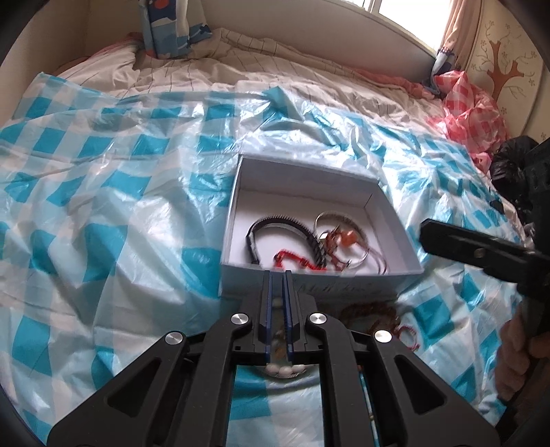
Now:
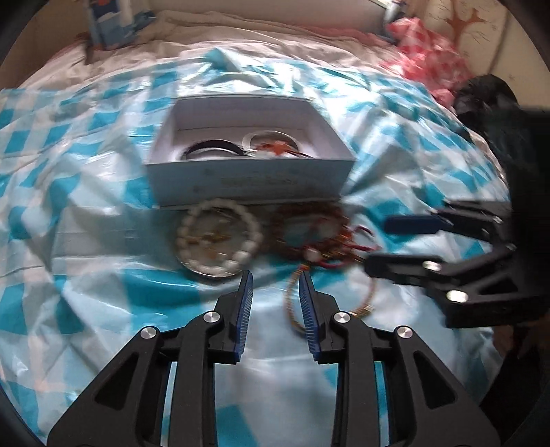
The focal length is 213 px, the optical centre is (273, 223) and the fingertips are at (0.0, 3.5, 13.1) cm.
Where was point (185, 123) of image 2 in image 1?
[249, 185]
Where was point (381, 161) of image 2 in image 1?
[433, 256]
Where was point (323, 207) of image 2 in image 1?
[380, 307]
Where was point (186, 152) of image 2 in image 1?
[253, 229]
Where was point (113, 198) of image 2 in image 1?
[171, 276]
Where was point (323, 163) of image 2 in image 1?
[396, 278]
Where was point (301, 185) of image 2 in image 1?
[369, 291]
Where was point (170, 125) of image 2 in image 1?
[236, 191]
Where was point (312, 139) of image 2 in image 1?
[376, 224]
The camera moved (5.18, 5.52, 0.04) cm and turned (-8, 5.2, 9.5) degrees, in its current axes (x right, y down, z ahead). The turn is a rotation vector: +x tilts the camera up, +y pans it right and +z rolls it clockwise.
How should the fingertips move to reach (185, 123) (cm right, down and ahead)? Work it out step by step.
In image 1: (249, 185)
Lens distortion: too large to triangulate
Depth ≈ 23.5 cm
Right of the camera ≈ -11.3 cm
Down from the camera ≈ -12.9 cm
Offset = (right, down, depth) − fingertips = (-11.3, -12.9, 23.5) − (0.0, 3.5, 13.1) = (-11.3, -16.4, 10.4) cm
Is that point where the fingertips would close? no
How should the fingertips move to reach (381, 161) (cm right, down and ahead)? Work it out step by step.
In image 1: (433, 256)
Lens distortion: too large to triangulate
Depth ≈ 22.9 cm
Right of the camera ≈ 13.2 cm
Down from the camera ≈ -7.7 cm
Offset = (right, down, depth) − fingertips = (13.2, -7.7, 22.9) − (0.0, 3.5, 13.1) = (13.2, -11.2, 9.8) cm
Is that point where the fingertips would close? no
